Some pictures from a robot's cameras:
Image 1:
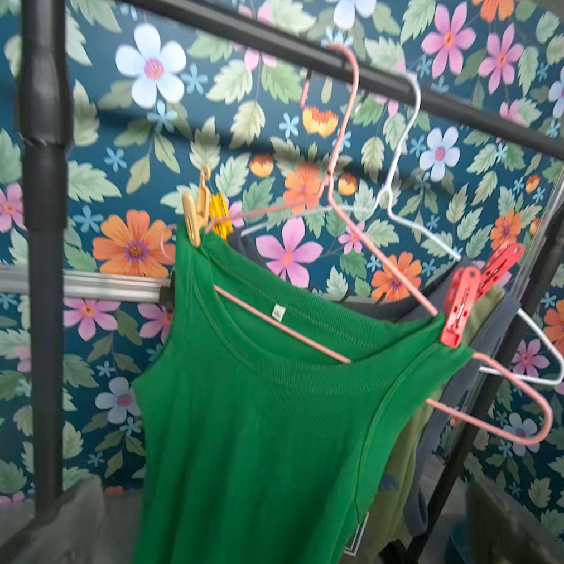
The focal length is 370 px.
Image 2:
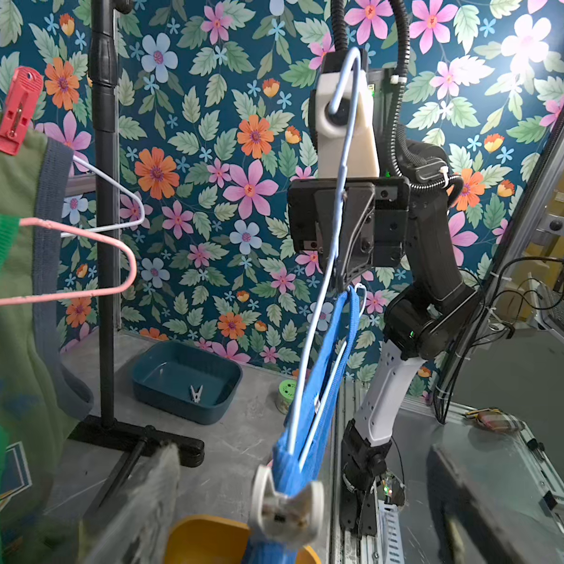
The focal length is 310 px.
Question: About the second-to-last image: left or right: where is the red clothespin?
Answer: Right.

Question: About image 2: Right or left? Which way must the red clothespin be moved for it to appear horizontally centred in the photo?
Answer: Right.

